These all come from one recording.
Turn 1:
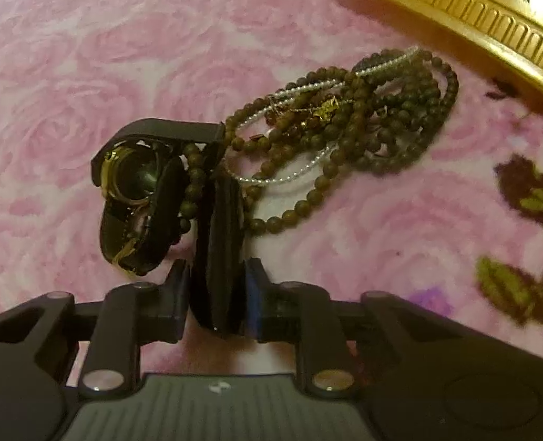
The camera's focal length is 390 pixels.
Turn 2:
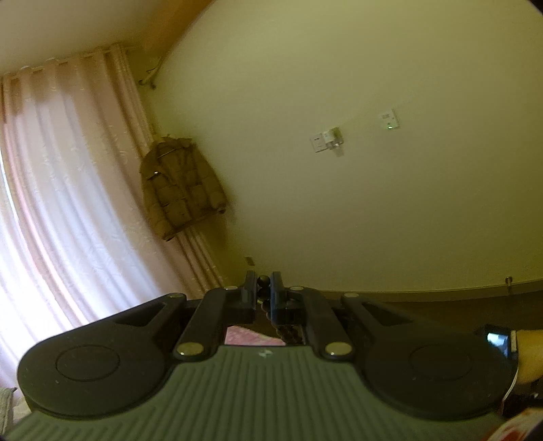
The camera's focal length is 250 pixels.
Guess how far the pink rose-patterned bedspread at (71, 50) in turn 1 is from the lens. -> 32.7 centimeters
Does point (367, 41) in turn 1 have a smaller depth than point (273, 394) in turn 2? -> no
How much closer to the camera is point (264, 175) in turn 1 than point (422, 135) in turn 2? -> 72.1 centimeters
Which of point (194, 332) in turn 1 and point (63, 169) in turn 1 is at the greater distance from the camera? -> point (63, 169) in turn 1
